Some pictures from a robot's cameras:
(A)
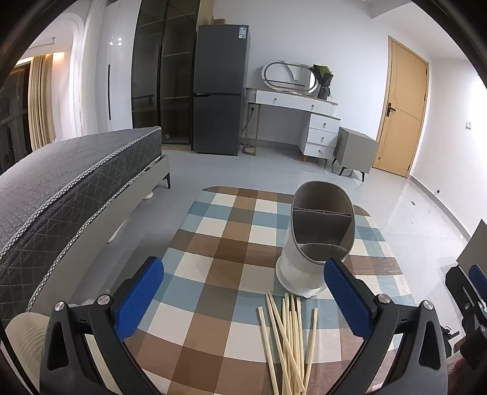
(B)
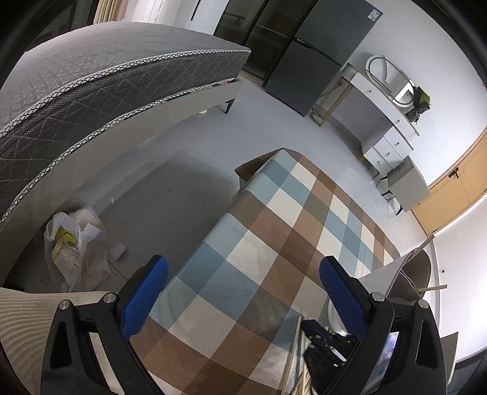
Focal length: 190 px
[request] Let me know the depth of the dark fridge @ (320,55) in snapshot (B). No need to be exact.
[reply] Approximately 42 inches.
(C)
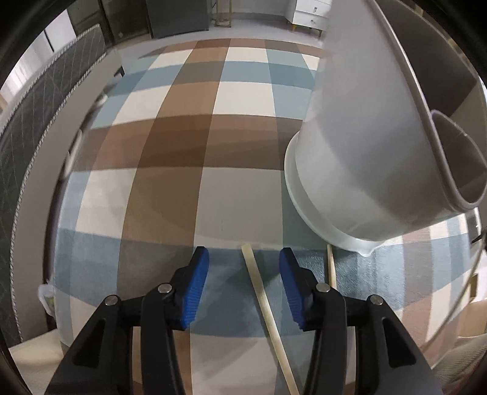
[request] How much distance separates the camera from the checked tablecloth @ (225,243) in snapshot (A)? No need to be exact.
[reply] 16 inches, roughly.
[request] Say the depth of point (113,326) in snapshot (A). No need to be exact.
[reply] 2 inches.
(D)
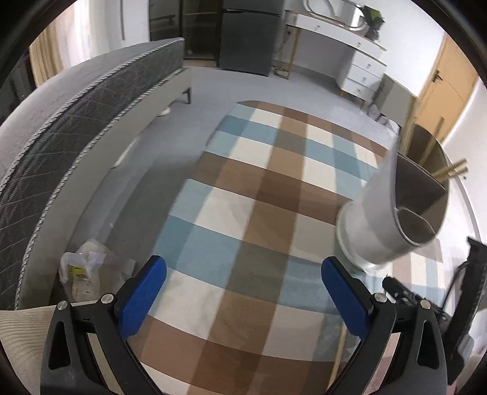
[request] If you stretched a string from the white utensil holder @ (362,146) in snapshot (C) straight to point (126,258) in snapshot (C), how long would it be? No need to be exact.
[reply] Estimated: 6 inches.
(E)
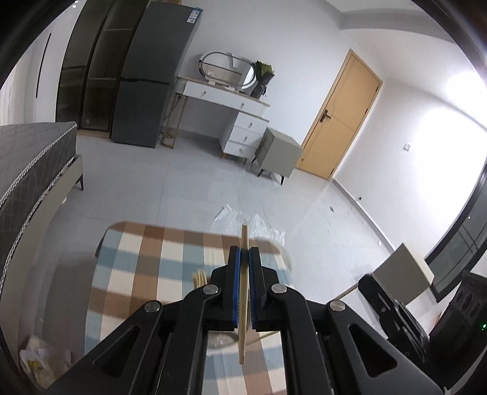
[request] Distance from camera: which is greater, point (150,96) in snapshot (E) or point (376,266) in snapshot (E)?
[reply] That's point (376,266) in snapshot (E).
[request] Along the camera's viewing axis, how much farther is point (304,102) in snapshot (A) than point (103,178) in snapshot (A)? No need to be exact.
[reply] Depth difference is 38 inches.
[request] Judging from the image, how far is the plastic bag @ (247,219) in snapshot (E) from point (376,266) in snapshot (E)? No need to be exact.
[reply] About 59 inches apart.
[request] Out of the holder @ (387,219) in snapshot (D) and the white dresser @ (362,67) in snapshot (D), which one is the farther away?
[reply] Looks like the white dresser.
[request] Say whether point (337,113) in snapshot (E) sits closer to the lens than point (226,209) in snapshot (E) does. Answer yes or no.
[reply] no
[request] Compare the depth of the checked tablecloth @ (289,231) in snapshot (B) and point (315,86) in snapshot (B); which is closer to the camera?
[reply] The checked tablecloth @ (289,231) in snapshot (B) is closest.
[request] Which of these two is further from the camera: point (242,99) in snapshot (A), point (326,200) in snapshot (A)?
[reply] Farther: point (242,99) in snapshot (A)
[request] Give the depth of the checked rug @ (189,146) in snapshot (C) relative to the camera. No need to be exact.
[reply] About 6 inches from the camera.
